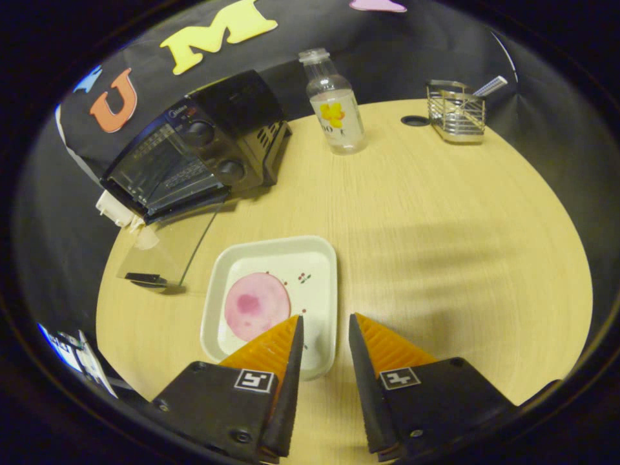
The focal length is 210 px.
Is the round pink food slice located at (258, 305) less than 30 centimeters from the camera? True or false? True
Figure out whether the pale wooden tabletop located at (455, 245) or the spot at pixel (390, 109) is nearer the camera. The pale wooden tabletop located at (455, 245)
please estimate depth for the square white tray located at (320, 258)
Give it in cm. 19.6 centimeters
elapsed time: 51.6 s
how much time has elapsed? 51.6 seconds have elapsed.
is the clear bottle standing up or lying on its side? standing upright
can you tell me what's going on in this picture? a two-fingered gripper is over a light wooden table with a pink round slice on a white tray, a black toaster oven, a clear bottle and a small metal wire basket.
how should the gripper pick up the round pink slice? gently, by its edge, without squeezing hard
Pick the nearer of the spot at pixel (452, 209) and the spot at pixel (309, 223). The spot at pixel (452, 209)
